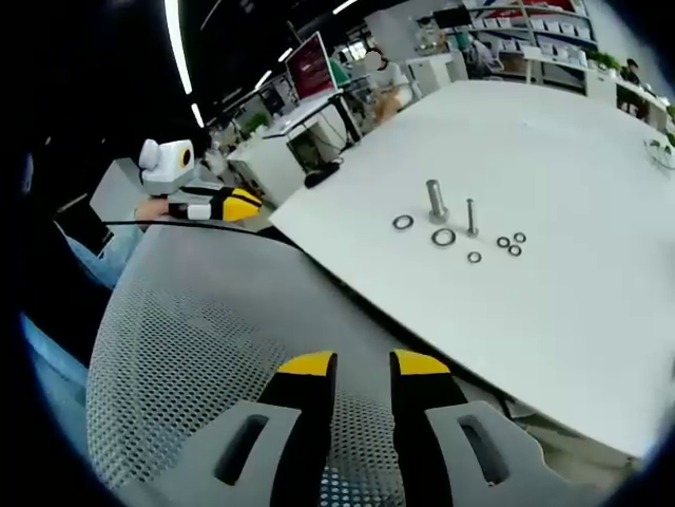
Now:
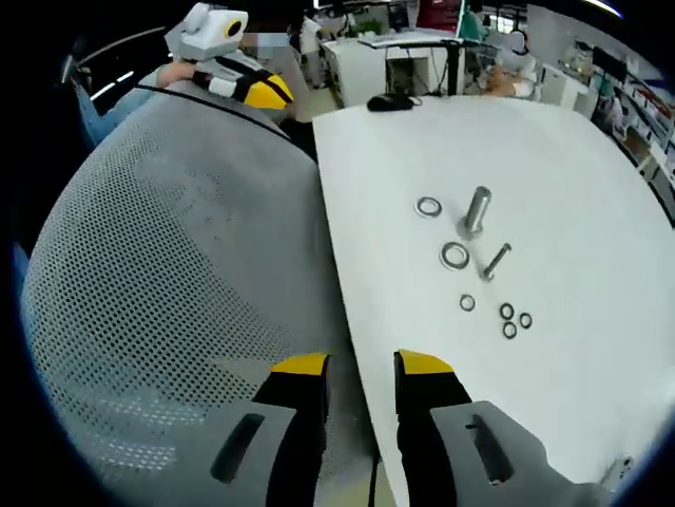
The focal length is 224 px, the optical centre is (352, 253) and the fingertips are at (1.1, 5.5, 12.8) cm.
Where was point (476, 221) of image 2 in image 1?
[440, 207]
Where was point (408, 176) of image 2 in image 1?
[373, 213]
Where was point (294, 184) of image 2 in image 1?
[294, 268]
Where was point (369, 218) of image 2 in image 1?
[367, 256]
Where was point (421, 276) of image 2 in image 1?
[431, 265]
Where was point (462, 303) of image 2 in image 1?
[471, 260]
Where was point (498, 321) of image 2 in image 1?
[502, 251]
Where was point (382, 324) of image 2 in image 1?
[426, 312]
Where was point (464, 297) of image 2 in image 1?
[470, 256]
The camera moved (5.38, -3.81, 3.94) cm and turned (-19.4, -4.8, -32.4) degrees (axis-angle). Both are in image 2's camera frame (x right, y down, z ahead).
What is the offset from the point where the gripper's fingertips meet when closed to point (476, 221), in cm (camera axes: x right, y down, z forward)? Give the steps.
Same point in image 1: (440, 207)
Lens distortion: too large to triangulate
Estimated depth ~ 21.9 cm
Right of the camera ~ 13.7 cm
Down from the camera ~ -3.6 cm
From the fingertips = (right, down, depth) - fingertips = (13.7, -3.6, 21.9) - (1.1, 5.5, 12.8) = (12.6, -9.1, 9.1) cm
Between the fingers? no
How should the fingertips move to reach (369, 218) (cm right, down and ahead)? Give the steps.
Same point in image 1: (367, 256)
Lens distortion: small
Without the rotation = (367, 256) rotated by (19.4, 4.8, 32.4) degrees = (404, 195)
Disparity in x = 404 - 369 = 35 px
Pixels from centre = 404 - 352 = 52 px
Depth = (focal length * move right - pixels from centre * move ahead) / disparity = (224 * 5.38 - 52 * 3.94) / 35 = (1205.12 - 204.88) / 35 = 1000.24 / 35 = 28.6 cm
Right of the camera ~ 2.3 cm
Down from the camera ~ -4.6 cm
From the fingertips = (right, down, depth) - fingertips = (2.3, -4.6, 28.6) - (1.1, 5.5, 12.8) = (1.2, -10.1, 15.8) cm
Between the fingers? no
